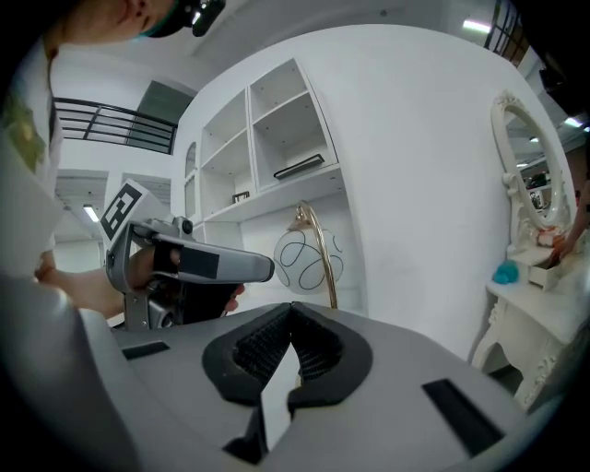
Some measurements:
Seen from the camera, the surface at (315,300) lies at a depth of 625 mm.
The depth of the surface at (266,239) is 755 mm.
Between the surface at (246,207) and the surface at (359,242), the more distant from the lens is the surface at (246,207).
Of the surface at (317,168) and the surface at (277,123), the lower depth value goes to the surface at (317,168).
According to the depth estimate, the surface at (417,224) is 414 mm from the camera.
